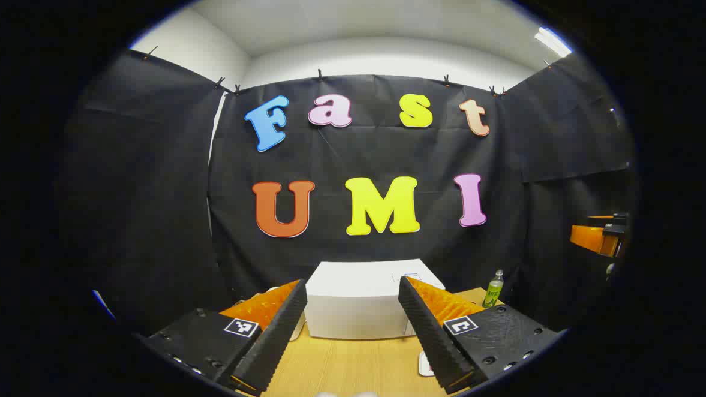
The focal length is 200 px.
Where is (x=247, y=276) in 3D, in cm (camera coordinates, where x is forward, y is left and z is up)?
(83.2, 56.3, -46.8)

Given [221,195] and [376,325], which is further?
[221,195]

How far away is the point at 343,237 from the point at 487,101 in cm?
136.7

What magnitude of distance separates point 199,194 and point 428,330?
3.546 ft

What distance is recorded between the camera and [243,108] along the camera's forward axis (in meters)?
0.913

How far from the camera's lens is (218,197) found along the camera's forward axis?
83.8cm

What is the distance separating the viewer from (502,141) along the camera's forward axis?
2.832ft

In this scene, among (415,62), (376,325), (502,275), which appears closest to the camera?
(376,325)

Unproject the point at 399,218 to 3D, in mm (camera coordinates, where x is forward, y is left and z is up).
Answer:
(896, -222, -110)

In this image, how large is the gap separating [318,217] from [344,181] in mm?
233

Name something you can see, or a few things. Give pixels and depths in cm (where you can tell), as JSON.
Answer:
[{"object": "white microwave oven", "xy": [356, 306], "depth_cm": 44.3}, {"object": "plate", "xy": [425, 363]}]

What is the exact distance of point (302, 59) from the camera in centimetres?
97.4

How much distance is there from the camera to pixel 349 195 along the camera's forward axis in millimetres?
907

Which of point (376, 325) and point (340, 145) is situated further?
point (340, 145)

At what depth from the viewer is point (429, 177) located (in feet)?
2.980

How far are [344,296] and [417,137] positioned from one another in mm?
897

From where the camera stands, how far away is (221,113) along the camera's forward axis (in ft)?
2.871

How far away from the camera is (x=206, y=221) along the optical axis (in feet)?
2.546
